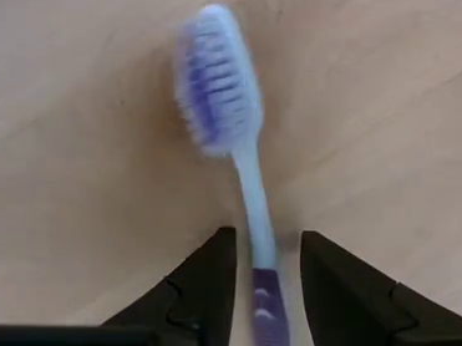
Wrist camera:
If objects were handed over in order from the top of the image to the bottom, which of the purple-and-white toothbrush @ (226, 86) or the handle @ (258, 217) would be handed over first?
Answer:
The purple-and-white toothbrush.
With y measured downward from the top of the image, whose center has the higher y number, the purple-and-white toothbrush @ (226, 86) or the handle @ (258, 217)?
Answer:
The handle.
